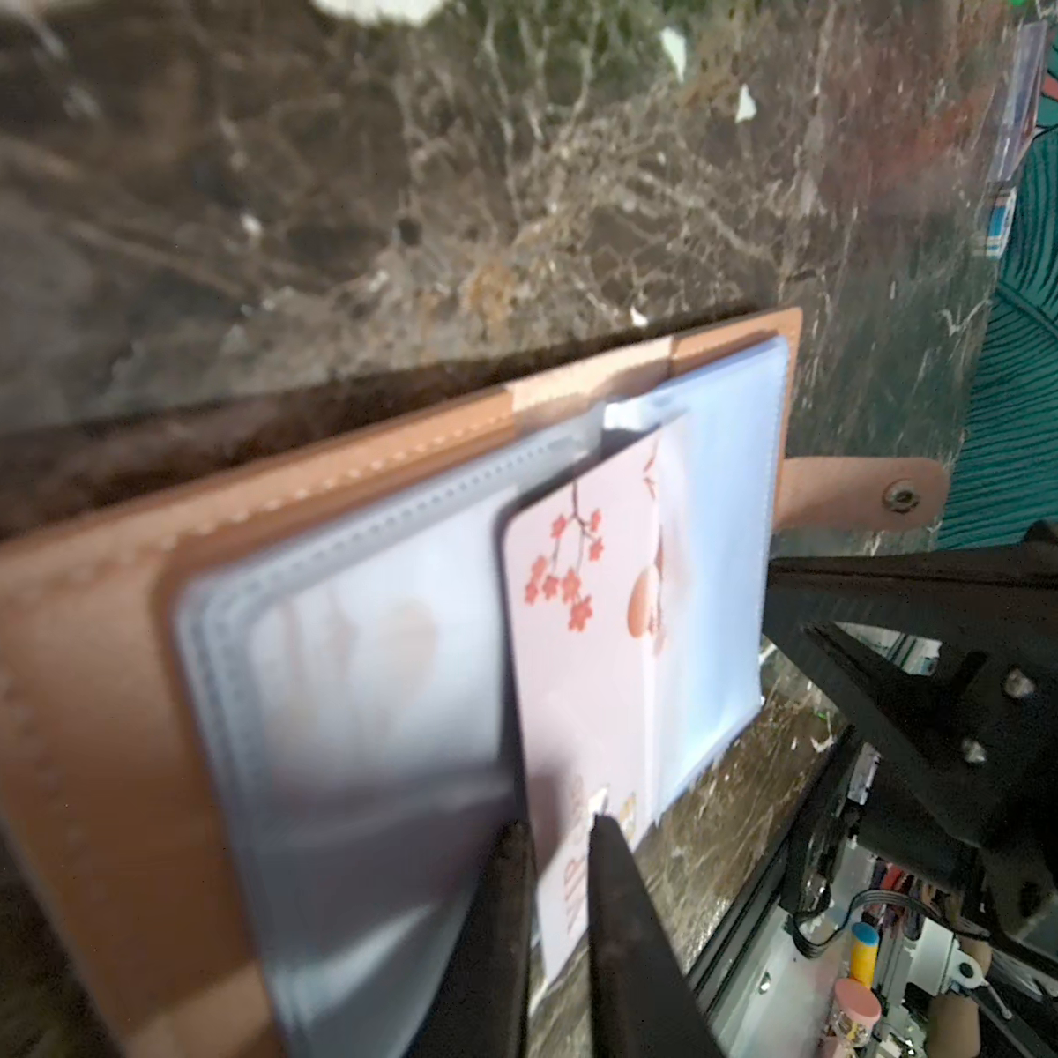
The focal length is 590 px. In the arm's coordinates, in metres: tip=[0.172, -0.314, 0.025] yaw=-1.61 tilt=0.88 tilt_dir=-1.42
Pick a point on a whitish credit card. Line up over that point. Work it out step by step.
Whitish credit card: pixel (595, 622)
Going straight down, the gripper lands at: (540, 848)
Error right in the picture ≈ 0.014 m
Error up in the picture ≈ 0.033 m
Picture right, in the arm's axes = (cos(yaw), sin(yaw)) = (cos(-1.61), sin(-1.61)) = (-0.039, -0.999)
Picture up, in the arm's axes = (-sin(yaw), cos(yaw)) = (0.999, -0.039)
Move = error right × picture right + error up × picture up = 0.014 × (-0.039, -0.999) + 0.033 × (0.999, -0.039) = (0.032, -0.015) m
New position = tip + move = (0.172, -0.314) + (0.032, -0.015) = (0.204, -0.329) m
Length of the move = √(0.032² + (-0.015)²) = 0.035 m
Lined up already (within 0.02 m)? 0.035 ≥ 0.02, so no
